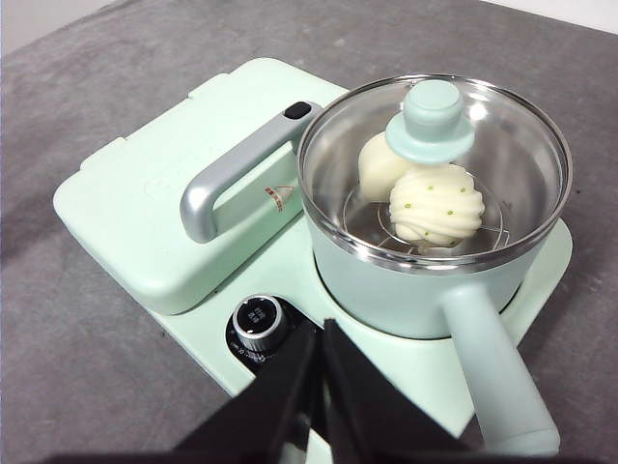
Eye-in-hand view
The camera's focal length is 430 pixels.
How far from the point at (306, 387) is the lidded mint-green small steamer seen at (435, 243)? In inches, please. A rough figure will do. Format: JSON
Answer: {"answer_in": 7}
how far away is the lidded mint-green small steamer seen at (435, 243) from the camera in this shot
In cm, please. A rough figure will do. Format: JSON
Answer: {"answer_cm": 27}
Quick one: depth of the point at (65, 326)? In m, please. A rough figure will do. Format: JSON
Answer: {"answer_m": 0.38}
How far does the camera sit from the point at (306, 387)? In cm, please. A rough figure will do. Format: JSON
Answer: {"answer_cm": 10}
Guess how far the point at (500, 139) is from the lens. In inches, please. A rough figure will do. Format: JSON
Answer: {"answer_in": 11}
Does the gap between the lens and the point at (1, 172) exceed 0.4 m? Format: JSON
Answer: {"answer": true}
